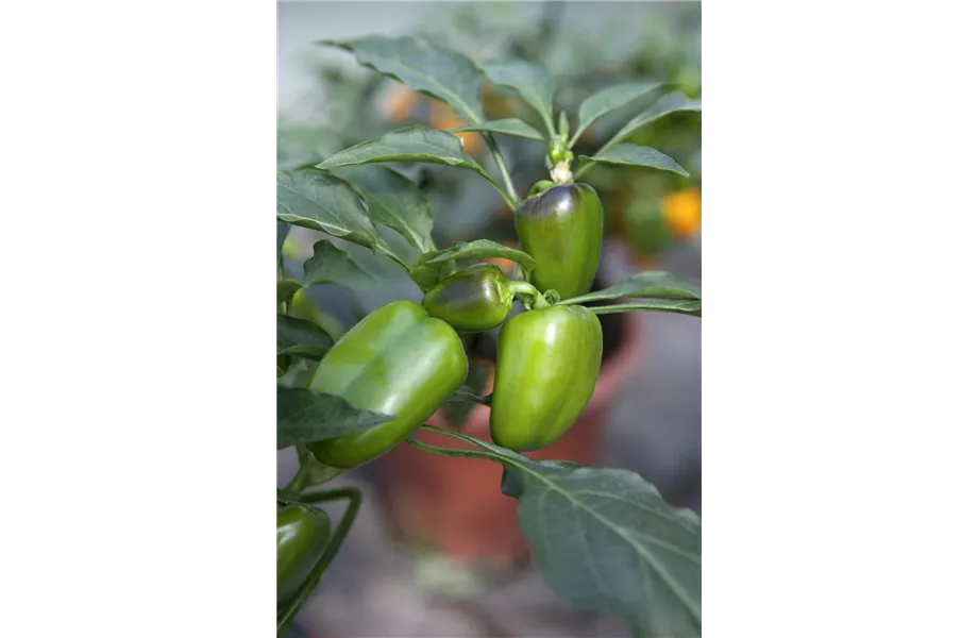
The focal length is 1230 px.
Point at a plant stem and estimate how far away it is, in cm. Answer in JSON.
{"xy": [503, 170], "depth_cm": 74.4}
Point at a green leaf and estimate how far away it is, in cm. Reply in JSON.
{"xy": [408, 151], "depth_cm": 70.0}
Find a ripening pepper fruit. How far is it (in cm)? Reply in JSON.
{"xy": [388, 378], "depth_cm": 64.0}
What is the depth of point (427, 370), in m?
0.643
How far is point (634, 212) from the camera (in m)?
0.825
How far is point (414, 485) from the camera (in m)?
0.765
